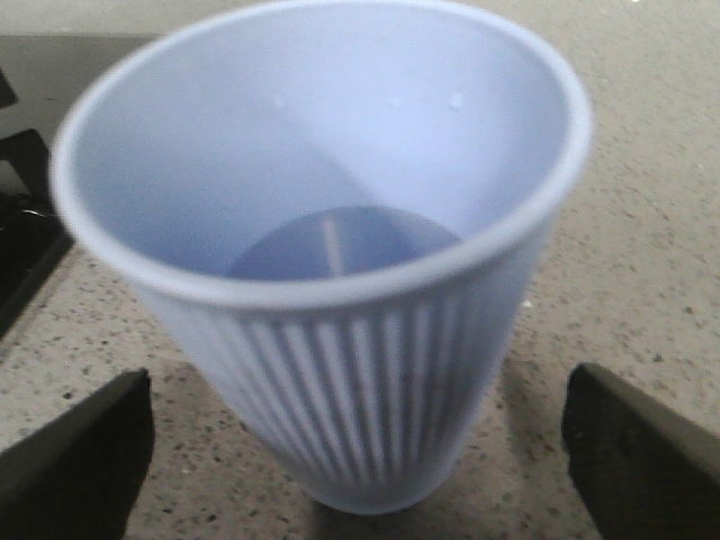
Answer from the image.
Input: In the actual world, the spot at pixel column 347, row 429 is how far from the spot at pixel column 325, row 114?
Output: Approx. 6.9 centimeters.
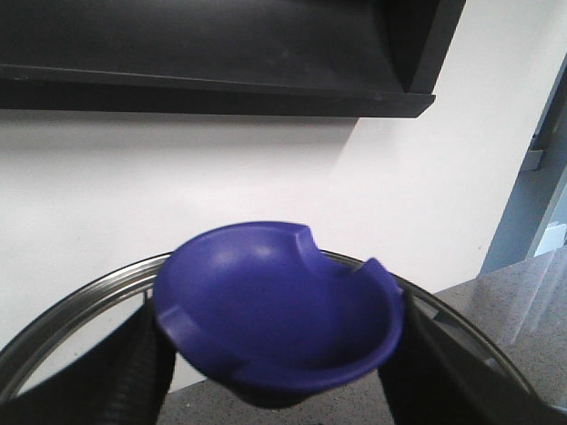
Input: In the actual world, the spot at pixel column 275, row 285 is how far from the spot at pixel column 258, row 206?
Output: Approx. 29.5 centimeters.
